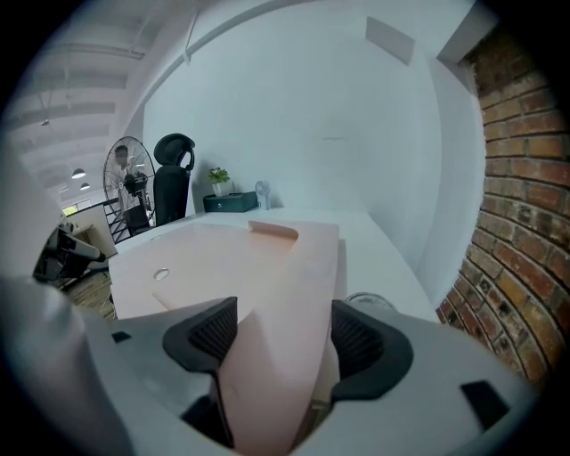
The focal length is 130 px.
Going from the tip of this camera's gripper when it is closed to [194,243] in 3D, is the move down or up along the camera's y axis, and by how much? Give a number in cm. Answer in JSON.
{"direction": "up", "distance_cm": 3.2}

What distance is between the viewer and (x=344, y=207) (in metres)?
0.542

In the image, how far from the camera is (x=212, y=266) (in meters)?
0.156

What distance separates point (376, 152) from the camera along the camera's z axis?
419mm

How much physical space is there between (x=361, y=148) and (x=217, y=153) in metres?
0.734

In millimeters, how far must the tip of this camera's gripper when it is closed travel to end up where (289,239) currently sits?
128

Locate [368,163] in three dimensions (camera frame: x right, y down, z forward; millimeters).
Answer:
(322, -269, 446)

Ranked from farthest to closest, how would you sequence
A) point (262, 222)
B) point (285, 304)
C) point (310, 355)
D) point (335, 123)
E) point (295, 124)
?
point (295, 124)
point (335, 123)
point (262, 222)
point (285, 304)
point (310, 355)

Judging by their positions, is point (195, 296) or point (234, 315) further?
point (195, 296)

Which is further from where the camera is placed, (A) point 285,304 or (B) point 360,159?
(B) point 360,159

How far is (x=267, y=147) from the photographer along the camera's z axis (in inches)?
22.18

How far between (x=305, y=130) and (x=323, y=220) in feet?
1.287

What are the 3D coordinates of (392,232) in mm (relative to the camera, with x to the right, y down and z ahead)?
(461, 5, 495)

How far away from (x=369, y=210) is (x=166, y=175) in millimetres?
845

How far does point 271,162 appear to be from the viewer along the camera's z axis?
23.00 inches

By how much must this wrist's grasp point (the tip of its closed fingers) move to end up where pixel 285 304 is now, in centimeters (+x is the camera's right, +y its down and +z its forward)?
(0.6, 1.0, 0.2)

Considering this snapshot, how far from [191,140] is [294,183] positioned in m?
0.572

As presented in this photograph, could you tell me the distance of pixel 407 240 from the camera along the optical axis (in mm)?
472

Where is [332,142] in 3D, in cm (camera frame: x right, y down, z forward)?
(18.7, -35.8, 46.7)

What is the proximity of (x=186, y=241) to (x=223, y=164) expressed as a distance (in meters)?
0.624

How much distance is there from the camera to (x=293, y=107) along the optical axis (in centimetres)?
45.8

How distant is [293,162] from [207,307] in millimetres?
604

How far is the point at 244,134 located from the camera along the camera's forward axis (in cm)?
57.5

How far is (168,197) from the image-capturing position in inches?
18.86

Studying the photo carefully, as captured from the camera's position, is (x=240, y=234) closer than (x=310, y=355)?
No

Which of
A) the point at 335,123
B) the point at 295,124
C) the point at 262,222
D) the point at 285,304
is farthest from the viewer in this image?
the point at 295,124

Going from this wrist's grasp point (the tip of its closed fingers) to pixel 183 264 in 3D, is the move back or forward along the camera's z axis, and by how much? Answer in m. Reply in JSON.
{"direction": "forward", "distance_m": 0.050}
